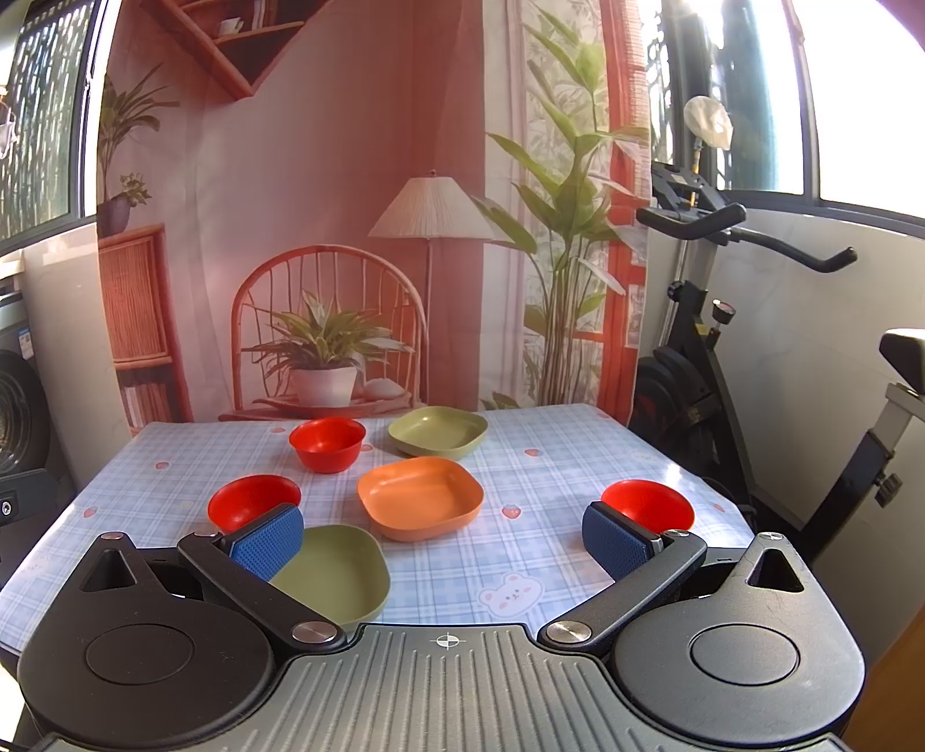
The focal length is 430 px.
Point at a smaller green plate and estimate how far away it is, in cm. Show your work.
Pixel: (428, 432)
Edge pixels: (388, 427), (484, 436)
Apparent size = sqrt((484 - 388)**2 + (436 - 427)**2) = 96 px
True size ~ 16.1 cm
Depth = focal length * true size / apparent size = 430 * 16.1 / 96 = 72.1 cm
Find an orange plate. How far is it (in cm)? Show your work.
Pixel: (422, 497)
Edge pixels: (368, 512), (477, 481)
Apparent size = sqrt((477 - 368)**2 + (512 - 481)**2) = 113 px
True size ~ 14.9 cm
Depth = focal length * true size / apparent size = 430 * 14.9 / 113 = 56.7 cm
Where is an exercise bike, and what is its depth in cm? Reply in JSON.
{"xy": [682, 403], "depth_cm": 94.6}
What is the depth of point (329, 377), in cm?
90.5
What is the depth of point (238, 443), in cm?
71.9
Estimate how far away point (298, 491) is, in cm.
50.7
